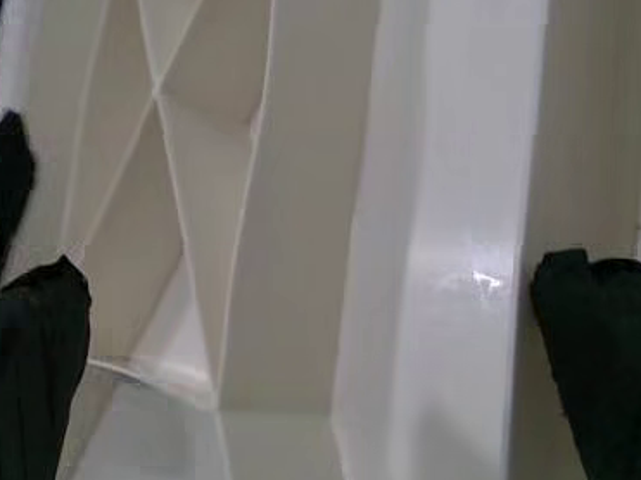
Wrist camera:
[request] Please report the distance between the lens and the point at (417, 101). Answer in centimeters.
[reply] 14.7
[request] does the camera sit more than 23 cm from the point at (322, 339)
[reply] No
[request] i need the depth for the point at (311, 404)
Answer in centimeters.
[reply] 15.6
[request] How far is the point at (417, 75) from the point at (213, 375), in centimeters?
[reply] 7.8
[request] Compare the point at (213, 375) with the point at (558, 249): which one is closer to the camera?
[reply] point at (558, 249)
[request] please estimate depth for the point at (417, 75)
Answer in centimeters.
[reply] 14.8
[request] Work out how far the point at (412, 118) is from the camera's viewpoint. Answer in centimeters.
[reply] 14.8
